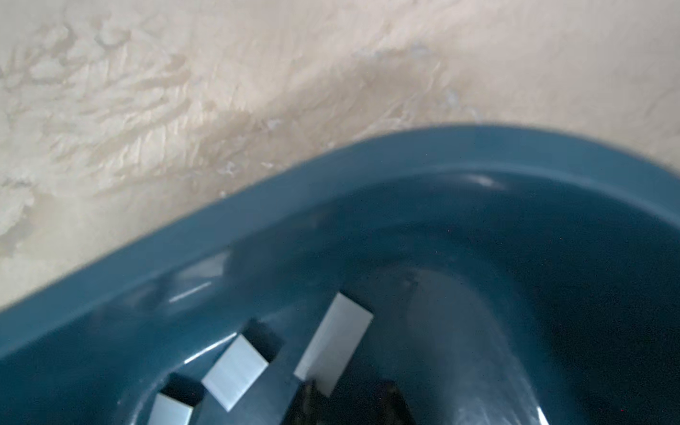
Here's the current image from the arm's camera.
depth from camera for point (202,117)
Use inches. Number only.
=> 4.5
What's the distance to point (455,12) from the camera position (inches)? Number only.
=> 4.2
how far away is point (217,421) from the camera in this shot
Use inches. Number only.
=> 3.9
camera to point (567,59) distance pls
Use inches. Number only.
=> 4.1
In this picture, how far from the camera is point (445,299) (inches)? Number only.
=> 3.8
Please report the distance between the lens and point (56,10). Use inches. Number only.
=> 4.8
